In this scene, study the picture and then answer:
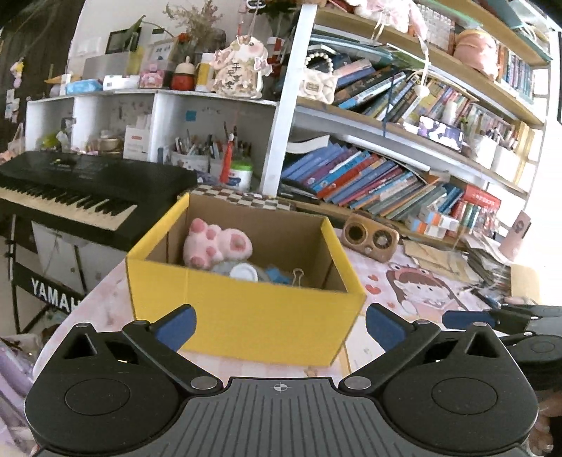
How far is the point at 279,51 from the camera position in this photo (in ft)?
2.05

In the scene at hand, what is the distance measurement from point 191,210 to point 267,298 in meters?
0.24

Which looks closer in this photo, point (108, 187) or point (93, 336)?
point (93, 336)

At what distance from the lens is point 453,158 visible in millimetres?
678

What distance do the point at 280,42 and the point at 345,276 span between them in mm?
729

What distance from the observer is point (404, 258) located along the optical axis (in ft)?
2.17

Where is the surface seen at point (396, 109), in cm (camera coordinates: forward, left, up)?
(67.5, -35.1, 40.9)

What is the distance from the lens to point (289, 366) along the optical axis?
0.956ft

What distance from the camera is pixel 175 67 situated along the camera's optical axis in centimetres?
65.0

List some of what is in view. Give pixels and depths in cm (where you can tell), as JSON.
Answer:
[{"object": "yellow box", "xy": [246, 316], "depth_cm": 25.1}, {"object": "leaning books", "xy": [369, 182], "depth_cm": 78.0}, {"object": "checkered board", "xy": [239, 198]}, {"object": "black Yamaha keyboard", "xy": [70, 190], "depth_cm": 54.0}]

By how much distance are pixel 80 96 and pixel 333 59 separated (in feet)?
3.00

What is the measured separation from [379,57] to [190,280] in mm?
729

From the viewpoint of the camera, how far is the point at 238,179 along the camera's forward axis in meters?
0.77

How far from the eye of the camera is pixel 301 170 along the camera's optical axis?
2.545 ft

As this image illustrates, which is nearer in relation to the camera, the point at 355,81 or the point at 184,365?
the point at 184,365

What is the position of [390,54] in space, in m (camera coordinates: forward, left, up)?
(0.528, -0.292, 0.508)

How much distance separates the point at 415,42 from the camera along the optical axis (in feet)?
1.68

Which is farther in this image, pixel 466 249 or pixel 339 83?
pixel 466 249
